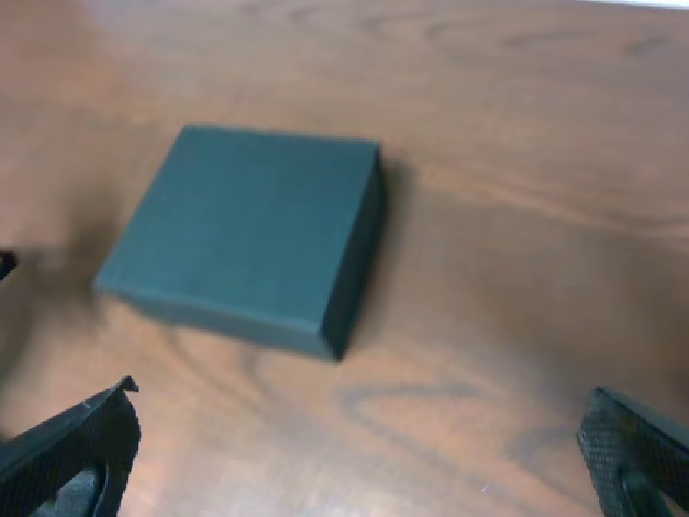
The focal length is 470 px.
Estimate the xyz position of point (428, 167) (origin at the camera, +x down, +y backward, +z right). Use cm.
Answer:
(-9.6, -48.9, 8.9)

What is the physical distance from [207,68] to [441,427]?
552 mm

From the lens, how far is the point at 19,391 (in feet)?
1.465

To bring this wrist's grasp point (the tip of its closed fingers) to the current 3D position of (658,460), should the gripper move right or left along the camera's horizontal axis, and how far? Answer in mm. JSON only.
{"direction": "right", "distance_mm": 47}

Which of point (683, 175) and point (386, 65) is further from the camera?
point (386, 65)

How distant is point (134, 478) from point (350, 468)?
181 mm

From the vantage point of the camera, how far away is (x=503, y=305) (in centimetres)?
40.0

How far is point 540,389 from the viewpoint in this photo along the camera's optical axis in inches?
14.23

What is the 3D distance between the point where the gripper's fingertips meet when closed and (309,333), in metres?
0.248

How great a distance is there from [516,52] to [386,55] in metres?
0.157

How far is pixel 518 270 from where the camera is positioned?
0.414 meters

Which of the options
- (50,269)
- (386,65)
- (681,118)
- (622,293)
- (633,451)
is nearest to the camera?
(633,451)

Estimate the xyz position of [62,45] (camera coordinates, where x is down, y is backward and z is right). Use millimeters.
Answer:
(-338, -740, -447)

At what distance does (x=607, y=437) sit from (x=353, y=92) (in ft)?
1.763

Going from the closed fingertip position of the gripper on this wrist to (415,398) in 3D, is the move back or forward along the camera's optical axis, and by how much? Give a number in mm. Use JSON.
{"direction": "forward", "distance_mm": 281}

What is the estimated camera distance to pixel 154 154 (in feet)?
1.888

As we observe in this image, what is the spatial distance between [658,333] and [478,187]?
202 mm

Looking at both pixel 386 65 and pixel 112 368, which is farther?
pixel 386 65

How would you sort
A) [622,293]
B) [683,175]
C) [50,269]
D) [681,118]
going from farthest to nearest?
[50,269] > [681,118] > [683,175] > [622,293]

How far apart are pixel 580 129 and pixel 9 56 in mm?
852

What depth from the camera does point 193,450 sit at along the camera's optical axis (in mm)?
388

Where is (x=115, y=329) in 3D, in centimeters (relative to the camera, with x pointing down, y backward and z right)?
(7.0, -46.0, -22.4)

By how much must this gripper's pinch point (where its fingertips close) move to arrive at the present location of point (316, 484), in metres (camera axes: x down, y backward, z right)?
(0.139, -0.263, -0.023)

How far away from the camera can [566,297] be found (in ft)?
1.290

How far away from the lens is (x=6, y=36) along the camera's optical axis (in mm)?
787

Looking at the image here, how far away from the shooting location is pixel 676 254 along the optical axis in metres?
0.393
